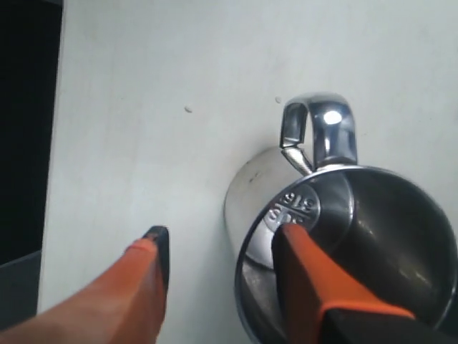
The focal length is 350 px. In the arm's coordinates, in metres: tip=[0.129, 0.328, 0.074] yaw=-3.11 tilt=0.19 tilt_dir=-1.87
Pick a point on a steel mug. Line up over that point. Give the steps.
Steel mug: pixel (343, 236)
Going straight down, the gripper lands at: (216, 187)
Gap right in the image ≈ 0.064 m
Gap up in the image ≈ -0.019 m
Image right, in the arm's axes = (cos(yaw), sin(yaw)) = (cos(-3.11), sin(-3.11)) = (-1.000, -0.032)
Image up, in the arm's axes = (-sin(yaw), cos(yaw)) = (0.032, -1.000)
Move = gap right × image right + gap up × image up = 0.064 × (-1.000, -0.032) + (-0.019) × (0.032, -1.000) = (-0.065, 0.017) m
Goal = tip + move = (0.129, 0.328) + (-0.065, 0.017) = (0.064, 0.345) m
Length of the move = √((-0.065)² + 0.017²) = 0.067 m
Already lined up (within 0.02 m)? 0.067 ≥ 0.02, so no
